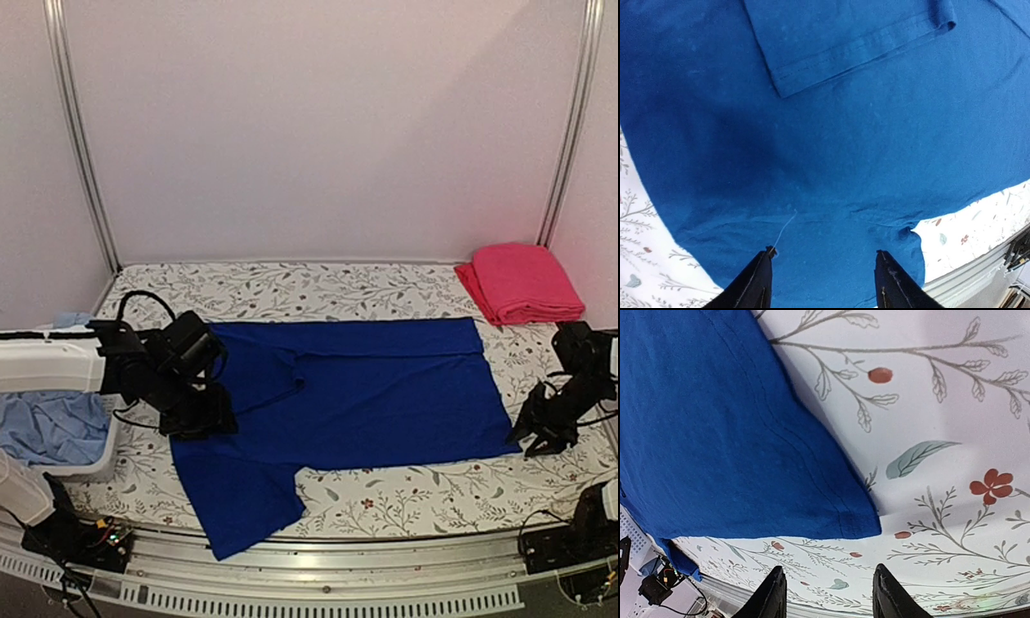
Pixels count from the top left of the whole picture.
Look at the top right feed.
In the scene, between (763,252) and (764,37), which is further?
(764,37)

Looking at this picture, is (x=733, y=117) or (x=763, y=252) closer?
(x=763, y=252)

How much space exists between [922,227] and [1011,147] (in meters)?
0.186

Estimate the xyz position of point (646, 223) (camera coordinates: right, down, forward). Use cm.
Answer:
(-13.4, 5.4, 12.2)

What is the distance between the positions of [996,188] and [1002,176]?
2.0 cm

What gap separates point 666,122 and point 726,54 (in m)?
0.056

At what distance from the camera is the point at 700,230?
13.2 centimetres

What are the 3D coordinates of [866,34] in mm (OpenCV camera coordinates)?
(30, -81, 136)

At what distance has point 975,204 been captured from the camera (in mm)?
229

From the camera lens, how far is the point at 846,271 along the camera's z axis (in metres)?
0.181

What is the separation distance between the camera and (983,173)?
21.5 centimetres

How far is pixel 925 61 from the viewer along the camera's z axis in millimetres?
157

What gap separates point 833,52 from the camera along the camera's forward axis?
5.21 inches

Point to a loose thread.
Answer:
(782,232)

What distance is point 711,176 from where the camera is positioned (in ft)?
0.421

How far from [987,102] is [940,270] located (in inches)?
8.89

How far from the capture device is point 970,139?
0.637ft

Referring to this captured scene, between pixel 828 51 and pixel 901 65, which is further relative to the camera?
pixel 901 65
